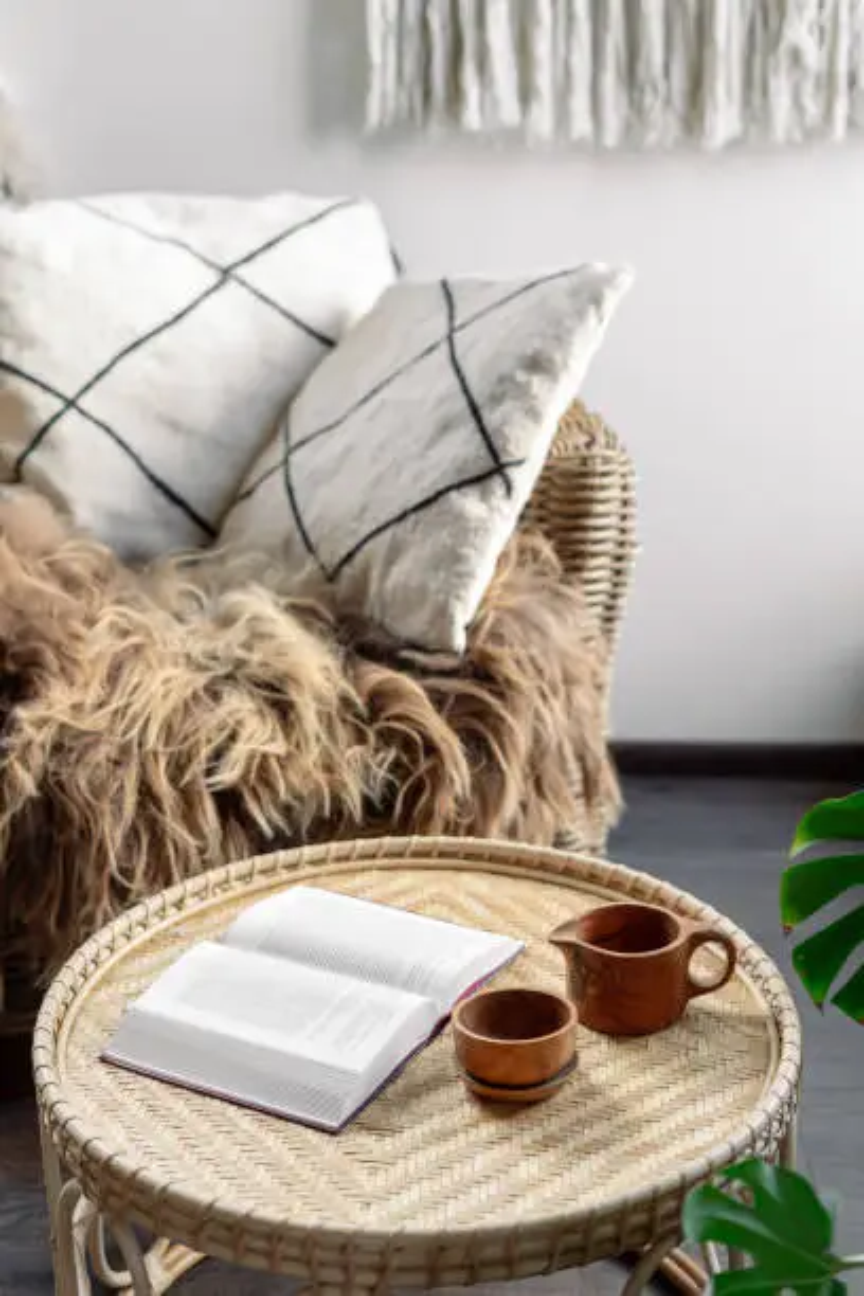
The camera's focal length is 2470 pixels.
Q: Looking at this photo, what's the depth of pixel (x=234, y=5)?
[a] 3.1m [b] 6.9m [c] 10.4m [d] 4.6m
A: a
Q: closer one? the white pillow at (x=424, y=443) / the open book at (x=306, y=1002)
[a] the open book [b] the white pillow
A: a
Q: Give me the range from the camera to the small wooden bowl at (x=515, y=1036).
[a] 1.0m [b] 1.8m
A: b
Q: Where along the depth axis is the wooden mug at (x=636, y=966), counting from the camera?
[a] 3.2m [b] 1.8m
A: b
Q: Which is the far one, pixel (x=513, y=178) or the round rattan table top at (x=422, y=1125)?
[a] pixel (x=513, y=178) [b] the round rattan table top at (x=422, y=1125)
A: a
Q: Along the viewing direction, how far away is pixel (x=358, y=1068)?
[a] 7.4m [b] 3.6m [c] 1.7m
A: c
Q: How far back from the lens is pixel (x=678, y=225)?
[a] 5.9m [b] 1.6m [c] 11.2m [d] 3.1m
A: d
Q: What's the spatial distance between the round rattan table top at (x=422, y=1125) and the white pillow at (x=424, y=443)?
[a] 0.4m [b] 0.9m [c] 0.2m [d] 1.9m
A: b
